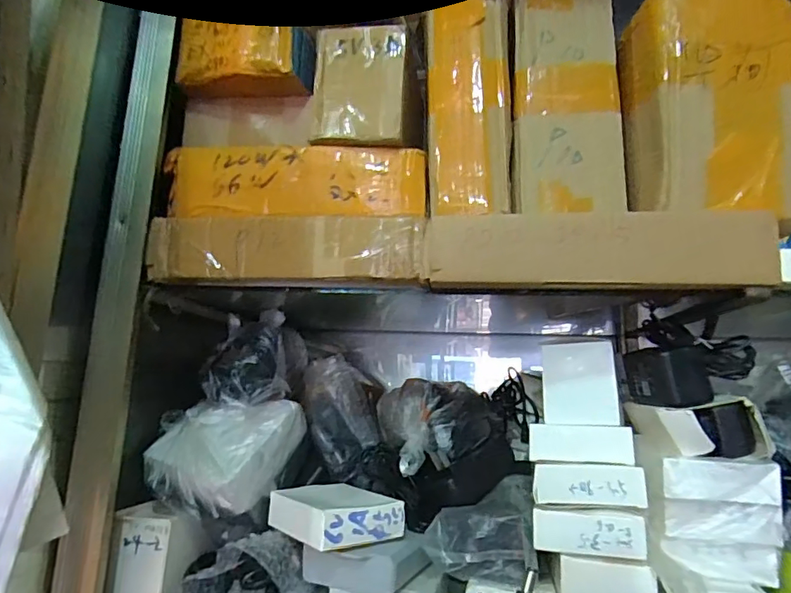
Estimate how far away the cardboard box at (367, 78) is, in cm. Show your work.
Edges: (367, 26), (367, 146)
Physical size ~ 10.8 cm
Size in the image = 146 - 26 = 120 px
Focal length ~ 500 px
Distance = focal length * physical size / size in the image = 500 * 10.8 / 120 = 45.0 cm
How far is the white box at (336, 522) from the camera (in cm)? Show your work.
Edges: (267, 521), (404, 513)
Physical size ~ 11.8 cm
Size in the image = sqrt((404 - 267)**2 + (521 - 513)**2) = 137 px
Distance = focal length * physical size / size in the image = 500 * 11.8 / 137 = 43.1 cm
